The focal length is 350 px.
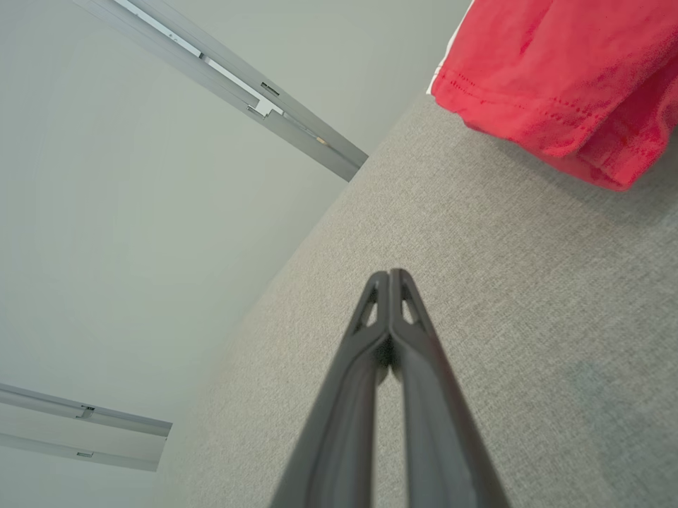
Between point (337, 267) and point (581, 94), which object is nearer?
point (581, 94)

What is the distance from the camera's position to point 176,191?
75.0 centimetres

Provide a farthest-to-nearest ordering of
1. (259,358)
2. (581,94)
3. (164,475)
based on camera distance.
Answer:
1. (164,475)
2. (259,358)
3. (581,94)

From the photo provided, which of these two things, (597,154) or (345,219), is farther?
(345,219)

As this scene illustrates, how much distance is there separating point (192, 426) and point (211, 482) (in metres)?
0.172

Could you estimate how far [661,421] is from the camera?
103 mm

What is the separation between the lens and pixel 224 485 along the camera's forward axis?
0.336 meters

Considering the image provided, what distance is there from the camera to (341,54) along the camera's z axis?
64.6cm

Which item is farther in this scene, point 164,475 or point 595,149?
point 164,475

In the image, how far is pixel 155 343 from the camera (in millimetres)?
964

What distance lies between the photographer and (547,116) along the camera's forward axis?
114 mm

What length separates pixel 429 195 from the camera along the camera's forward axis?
0.258 m

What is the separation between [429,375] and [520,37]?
160 mm

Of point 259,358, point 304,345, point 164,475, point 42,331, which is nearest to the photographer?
point 304,345

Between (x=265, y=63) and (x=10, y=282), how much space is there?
0.732 metres

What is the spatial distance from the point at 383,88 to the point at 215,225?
1.511ft

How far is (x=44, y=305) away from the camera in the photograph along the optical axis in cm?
85.5

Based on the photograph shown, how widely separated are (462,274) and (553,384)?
3.01 inches

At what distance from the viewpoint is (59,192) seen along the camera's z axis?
723 millimetres

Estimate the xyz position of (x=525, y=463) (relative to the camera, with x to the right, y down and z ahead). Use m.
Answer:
(0.076, 0.086, 0.133)

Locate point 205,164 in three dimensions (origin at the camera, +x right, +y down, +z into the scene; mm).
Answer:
(-263, -179, 729)

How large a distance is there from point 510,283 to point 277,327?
0.928 feet

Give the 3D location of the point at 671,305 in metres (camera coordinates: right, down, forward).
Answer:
(0.121, 0.019, 0.111)
